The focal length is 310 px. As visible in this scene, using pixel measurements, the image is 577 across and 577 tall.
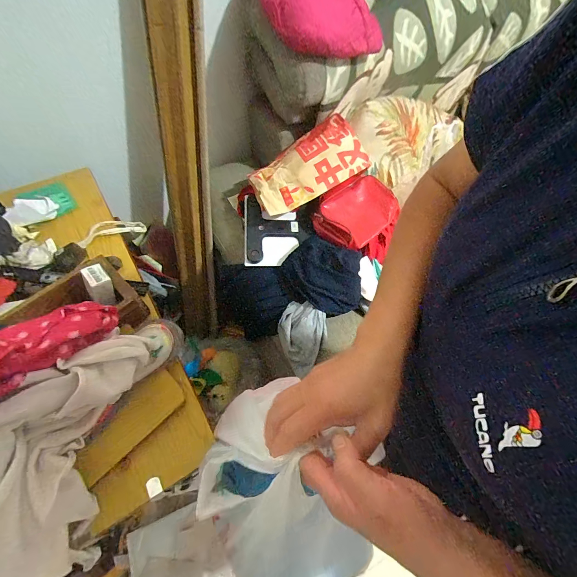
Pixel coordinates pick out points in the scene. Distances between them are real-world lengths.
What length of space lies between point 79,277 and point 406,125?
3.393ft

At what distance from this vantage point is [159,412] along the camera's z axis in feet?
1.612

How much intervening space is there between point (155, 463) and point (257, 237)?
2.000 ft

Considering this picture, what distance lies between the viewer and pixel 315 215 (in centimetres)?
89.6

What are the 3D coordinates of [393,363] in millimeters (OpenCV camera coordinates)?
(92, 66, 269)

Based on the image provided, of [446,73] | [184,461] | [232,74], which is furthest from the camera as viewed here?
[446,73]

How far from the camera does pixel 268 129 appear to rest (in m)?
1.054

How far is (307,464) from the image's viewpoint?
256 mm

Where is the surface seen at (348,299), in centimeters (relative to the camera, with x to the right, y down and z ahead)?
(15.2, 2.8, 78.4)

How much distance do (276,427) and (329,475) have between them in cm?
5.7

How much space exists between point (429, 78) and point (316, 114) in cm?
43.5

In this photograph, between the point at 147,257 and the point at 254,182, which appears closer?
the point at 254,182

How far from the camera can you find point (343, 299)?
784 mm

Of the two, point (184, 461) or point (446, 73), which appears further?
point (446, 73)

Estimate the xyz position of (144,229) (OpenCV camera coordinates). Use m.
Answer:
(-0.349, -0.142, 0.743)

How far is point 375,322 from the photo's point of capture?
29.4cm

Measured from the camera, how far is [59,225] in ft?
2.356

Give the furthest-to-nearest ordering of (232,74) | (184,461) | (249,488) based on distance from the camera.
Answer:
(232,74), (184,461), (249,488)

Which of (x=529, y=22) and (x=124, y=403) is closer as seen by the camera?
(x=124, y=403)

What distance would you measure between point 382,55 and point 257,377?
1065mm

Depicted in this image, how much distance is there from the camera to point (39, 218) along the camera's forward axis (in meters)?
0.691

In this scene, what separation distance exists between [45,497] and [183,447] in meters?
0.173

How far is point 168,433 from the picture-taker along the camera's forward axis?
0.490 meters
